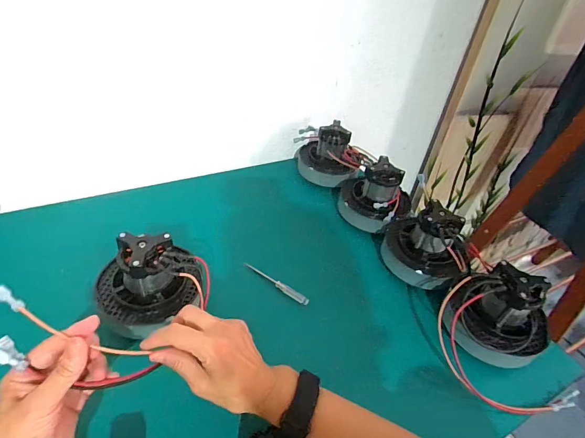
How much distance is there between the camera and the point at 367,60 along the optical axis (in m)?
0.747

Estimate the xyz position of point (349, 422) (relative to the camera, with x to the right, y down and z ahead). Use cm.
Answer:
(5.4, 19.3, 33.6)

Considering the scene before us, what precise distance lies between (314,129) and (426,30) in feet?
1.075

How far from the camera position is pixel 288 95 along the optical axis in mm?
743

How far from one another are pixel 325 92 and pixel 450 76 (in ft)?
1.228

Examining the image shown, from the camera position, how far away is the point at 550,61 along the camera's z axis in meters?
0.943

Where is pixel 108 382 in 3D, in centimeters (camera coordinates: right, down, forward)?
(-16.8, 14.9, 32.4)

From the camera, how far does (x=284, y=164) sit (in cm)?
78.8

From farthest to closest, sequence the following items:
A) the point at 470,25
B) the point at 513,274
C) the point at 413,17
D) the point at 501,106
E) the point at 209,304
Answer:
1. the point at 501,106
2. the point at 470,25
3. the point at 413,17
4. the point at 209,304
5. the point at 513,274

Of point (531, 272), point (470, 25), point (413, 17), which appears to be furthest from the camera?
point (531, 272)

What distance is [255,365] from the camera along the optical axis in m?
0.344

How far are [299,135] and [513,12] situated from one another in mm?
551

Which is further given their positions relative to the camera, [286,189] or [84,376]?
[286,189]

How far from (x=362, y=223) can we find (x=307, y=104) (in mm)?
291

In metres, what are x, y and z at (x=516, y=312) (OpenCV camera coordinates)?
(0.276, 0.116, 0.437)

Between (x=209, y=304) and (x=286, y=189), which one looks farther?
(x=286, y=189)

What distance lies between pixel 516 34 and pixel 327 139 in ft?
1.791

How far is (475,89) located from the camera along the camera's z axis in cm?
87.0

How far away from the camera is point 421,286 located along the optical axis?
544 mm

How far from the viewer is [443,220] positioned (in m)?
0.525

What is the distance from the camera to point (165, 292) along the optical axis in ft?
1.433

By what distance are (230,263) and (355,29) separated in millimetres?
503

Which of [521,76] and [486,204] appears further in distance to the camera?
[486,204]
